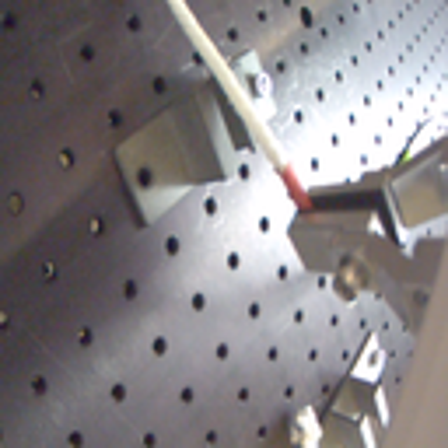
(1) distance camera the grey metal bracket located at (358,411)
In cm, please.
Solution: 23.9
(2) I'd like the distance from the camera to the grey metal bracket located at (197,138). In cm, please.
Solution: 14.7
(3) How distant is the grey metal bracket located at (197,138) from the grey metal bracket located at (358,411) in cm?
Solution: 18.8
